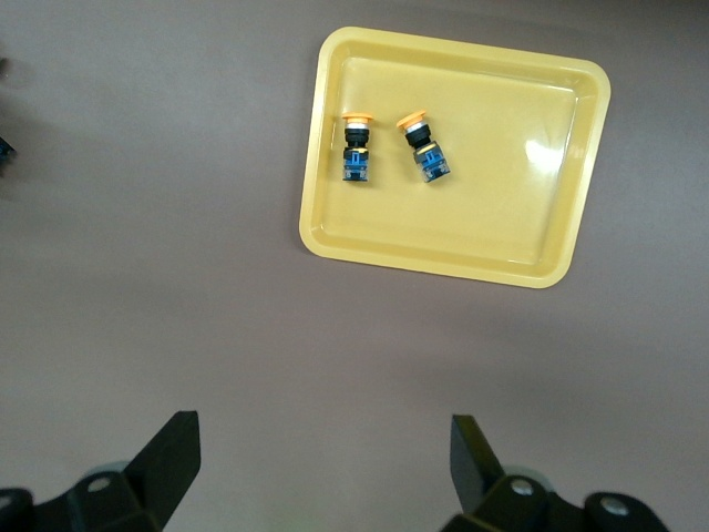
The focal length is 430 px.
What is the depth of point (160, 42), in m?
0.515
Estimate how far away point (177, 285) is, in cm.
57.2
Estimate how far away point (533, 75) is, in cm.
49.7
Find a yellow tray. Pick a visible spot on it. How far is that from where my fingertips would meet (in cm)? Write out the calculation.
Where the fingertips would meet: at (329, 423), depth ≈ 16.4 cm
Yellow tray: at (515, 116), depth ≈ 51.3 cm
Ahead = object depth - fingertip depth = 51.3 - 16.4 = 34.9 cm
Right of the fingertips ≈ 20.1 cm
Down from the fingertips ≈ -24.1 cm
Distance = sqrt(ahead^2 + right^2 + down^2) = sqrt(34.9^2 + 20.1^2 + (-24.1)^2) = 46.9 cm
